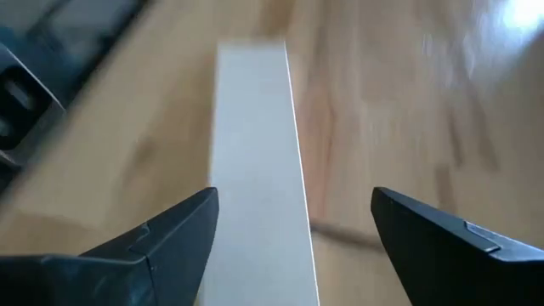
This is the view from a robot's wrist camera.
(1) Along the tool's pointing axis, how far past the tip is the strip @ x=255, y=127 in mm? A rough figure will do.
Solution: 63
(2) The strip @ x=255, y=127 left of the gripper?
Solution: yep
